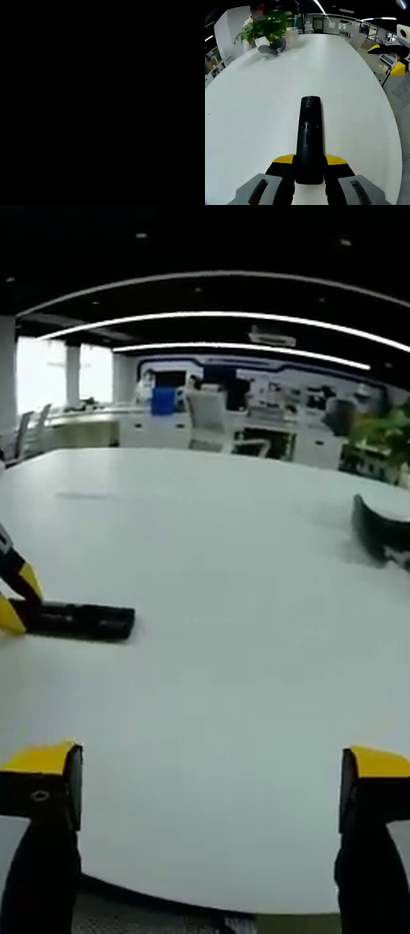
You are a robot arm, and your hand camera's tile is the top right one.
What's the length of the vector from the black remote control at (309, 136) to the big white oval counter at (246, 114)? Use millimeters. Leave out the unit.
158

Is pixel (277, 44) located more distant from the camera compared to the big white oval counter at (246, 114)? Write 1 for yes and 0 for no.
1

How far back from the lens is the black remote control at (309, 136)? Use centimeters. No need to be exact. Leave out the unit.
11

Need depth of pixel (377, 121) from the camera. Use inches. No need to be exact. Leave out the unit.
6

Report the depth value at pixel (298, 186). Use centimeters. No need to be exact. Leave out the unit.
9

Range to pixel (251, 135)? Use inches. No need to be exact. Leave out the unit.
5

